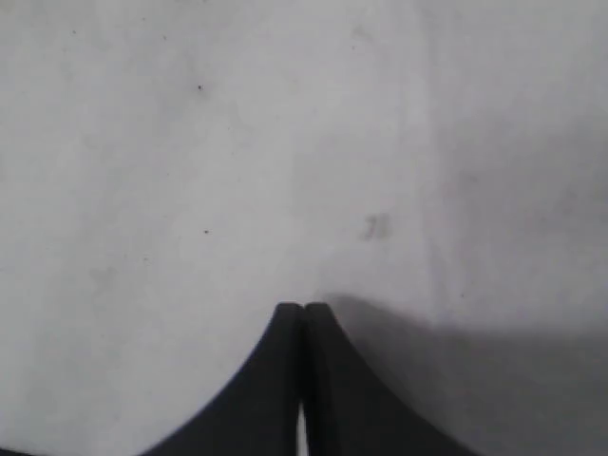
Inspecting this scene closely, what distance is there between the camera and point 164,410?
15.2 centimetres

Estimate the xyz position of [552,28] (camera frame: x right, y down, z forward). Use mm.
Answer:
(57, -41, 109)

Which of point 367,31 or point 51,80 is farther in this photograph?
point 51,80

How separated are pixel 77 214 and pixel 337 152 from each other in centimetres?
10.2

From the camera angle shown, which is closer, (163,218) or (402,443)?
(402,443)

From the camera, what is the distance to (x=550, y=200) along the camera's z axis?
108 mm

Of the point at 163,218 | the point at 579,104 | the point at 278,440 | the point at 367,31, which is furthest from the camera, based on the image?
the point at 163,218

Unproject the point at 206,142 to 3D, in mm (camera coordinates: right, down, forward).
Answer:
(-32, -20, 148)

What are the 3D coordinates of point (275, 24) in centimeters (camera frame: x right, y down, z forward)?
(-0.9, -5.5, 13.9)

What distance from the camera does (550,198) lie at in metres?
0.108

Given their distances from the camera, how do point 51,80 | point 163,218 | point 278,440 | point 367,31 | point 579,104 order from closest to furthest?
1. point 278,440
2. point 579,104
3. point 367,31
4. point 163,218
5. point 51,80

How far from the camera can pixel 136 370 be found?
0.157 m

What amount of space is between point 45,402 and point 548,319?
0.568 ft

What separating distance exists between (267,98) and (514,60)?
6.7cm

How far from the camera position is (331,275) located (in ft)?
0.424

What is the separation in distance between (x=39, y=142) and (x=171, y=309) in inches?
3.43

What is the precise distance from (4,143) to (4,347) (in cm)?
8.1

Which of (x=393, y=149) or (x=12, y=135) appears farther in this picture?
(x=12, y=135)

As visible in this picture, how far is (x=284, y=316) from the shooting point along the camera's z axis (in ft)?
0.342

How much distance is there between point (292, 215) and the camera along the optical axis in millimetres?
135

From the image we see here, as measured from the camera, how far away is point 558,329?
0.349ft

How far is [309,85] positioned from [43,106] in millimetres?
111

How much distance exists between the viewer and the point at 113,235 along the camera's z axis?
0.535ft
